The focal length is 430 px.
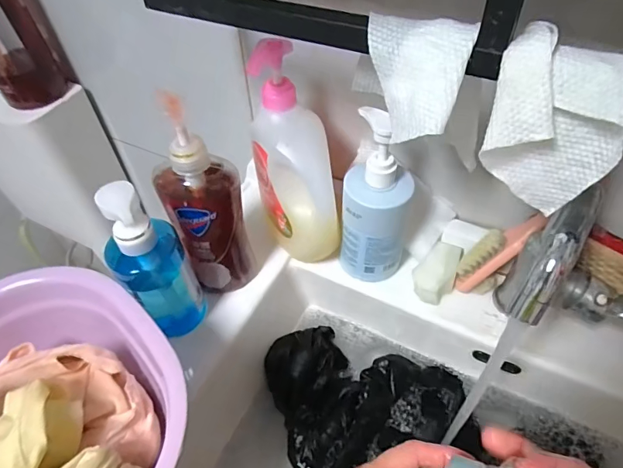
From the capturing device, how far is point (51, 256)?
1.25m

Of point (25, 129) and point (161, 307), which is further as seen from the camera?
point (25, 129)

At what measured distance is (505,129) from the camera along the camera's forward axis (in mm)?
264

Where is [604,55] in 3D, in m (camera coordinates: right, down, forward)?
(0.173, -0.105, 0.254)

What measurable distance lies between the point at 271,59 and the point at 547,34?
24.3cm

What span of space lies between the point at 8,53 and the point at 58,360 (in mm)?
527

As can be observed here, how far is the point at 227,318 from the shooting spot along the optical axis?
48.7 cm

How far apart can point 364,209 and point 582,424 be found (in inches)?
13.49

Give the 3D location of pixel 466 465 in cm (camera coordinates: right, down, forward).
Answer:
(9.1, 13.6, 25.4)

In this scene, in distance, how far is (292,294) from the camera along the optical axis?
563 millimetres

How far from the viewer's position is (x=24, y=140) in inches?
28.17

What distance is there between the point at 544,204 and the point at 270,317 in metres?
0.34

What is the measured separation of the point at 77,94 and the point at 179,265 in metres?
0.45

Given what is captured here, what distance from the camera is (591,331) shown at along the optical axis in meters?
0.48

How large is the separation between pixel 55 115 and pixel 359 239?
0.54 metres

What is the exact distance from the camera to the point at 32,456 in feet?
0.98

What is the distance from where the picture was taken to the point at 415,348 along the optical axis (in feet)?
1.78

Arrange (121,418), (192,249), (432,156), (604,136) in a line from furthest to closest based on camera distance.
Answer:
(432,156) → (192,249) → (121,418) → (604,136)

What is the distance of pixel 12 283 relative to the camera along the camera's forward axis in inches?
15.90

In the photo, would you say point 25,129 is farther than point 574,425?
Yes

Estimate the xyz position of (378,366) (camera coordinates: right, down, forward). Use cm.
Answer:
(7.9, 15.6, 50.4)

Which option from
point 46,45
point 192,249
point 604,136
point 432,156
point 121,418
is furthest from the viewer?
point 46,45

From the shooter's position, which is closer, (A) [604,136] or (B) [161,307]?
(A) [604,136]
